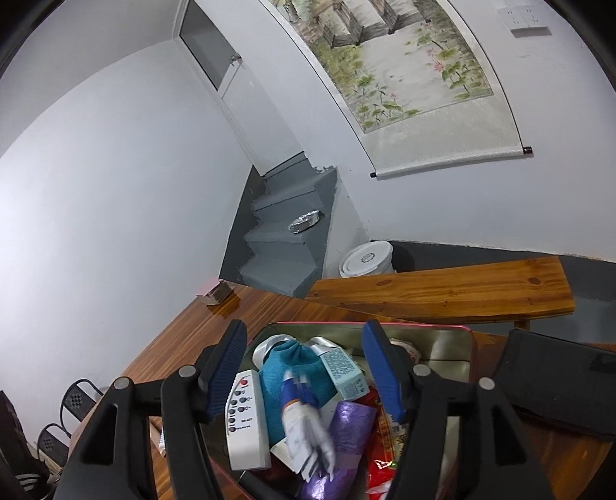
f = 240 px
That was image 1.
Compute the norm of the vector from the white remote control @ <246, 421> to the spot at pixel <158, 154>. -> 1997mm
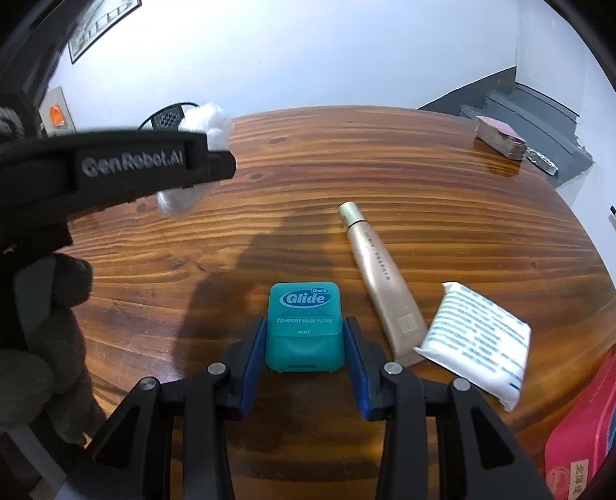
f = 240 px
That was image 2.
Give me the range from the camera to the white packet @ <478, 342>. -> 97mm
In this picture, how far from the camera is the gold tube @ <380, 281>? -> 143mm
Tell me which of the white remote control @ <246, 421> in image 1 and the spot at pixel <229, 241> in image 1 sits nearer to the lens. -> the white remote control @ <246, 421> in image 1
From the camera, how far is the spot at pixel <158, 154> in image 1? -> 1522mm
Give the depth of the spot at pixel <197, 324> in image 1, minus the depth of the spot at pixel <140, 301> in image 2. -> 396mm
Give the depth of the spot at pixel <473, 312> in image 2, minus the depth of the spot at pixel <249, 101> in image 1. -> -1404mm
